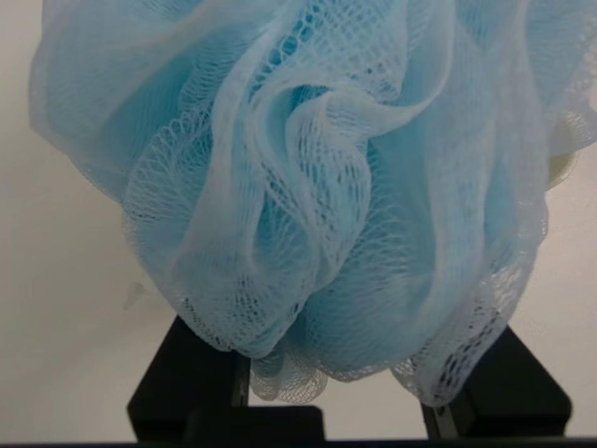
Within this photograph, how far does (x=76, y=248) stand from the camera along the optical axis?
0.248 meters

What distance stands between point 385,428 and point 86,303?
0.675 ft

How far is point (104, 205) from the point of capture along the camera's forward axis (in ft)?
0.808

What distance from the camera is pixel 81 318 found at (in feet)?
0.822

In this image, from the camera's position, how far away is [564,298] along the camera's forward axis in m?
0.248

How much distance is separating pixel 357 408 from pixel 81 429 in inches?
7.10

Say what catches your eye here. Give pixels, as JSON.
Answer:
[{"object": "light-blue pouf", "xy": [314, 187]}]

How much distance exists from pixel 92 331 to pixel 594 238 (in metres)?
0.317

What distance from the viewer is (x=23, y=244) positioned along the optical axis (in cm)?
24.8

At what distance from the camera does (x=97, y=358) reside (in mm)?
252

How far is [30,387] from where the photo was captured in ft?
0.832

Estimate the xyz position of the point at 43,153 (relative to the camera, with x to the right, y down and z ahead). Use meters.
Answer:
(-0.159, -0.044, 0.245)

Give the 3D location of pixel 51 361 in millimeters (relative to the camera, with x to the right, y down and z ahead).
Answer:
(-160, 89, 252)

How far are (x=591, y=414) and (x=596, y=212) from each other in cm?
12.6

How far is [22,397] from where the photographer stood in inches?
10.00
